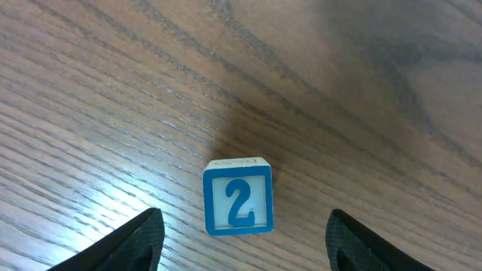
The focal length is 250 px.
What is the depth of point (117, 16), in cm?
13.2
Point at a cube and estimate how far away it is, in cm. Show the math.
Location: (236, 178)
Endpoints: (204, 198), (272, 194)
Apparent size = sqrt((272 - 204)^2 + (198 - 194)^2) = 68 px
Real size ≈ 2.9 cm
Depth = focal length * real size / apparent size = 250 * 2.9 / 68 = 10.7 cm
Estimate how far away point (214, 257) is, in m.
0.137
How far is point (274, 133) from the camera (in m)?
0.137
